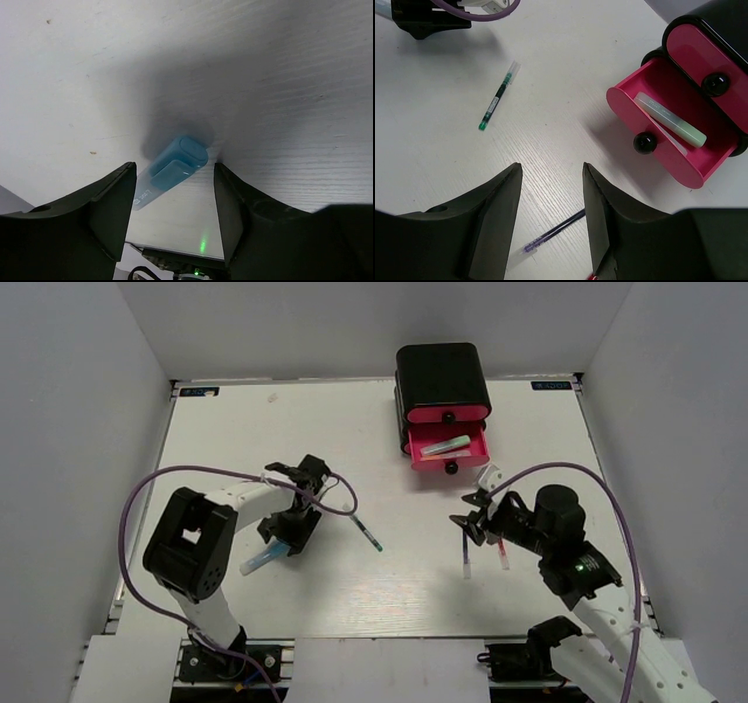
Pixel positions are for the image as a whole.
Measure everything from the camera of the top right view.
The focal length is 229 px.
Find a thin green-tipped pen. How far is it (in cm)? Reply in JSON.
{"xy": [497, 97], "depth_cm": 37.3}
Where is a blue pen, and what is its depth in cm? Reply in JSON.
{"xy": [552, 232], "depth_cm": 31.7}
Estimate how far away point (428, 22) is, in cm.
33.6
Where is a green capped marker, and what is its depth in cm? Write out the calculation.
Position in the image: (669, 119)
Edges: (636, 97), (704, 143)
Span in pixels = sqrt((704 - 636)^2 + (143 - 97)^2) = 82 px
Actual span ≈ 11.7 cm
Depth = focal length * actual span / span in pixels = 229 * 11.7 / 82 = 32.7 cm
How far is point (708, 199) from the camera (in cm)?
39.2
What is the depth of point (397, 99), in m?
0.342
